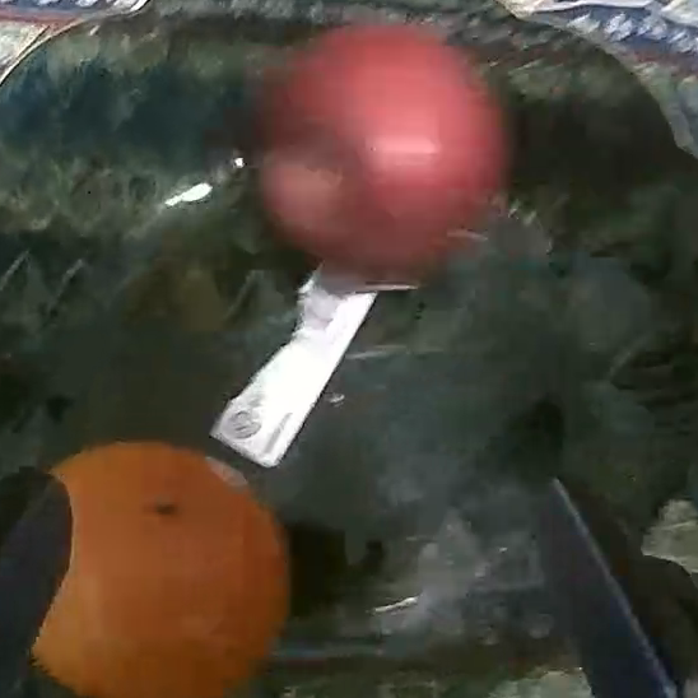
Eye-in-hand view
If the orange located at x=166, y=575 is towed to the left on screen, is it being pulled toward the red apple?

No.

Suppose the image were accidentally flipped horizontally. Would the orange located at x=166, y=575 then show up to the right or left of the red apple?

Right.

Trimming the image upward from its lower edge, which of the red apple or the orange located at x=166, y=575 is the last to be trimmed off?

The red apple.

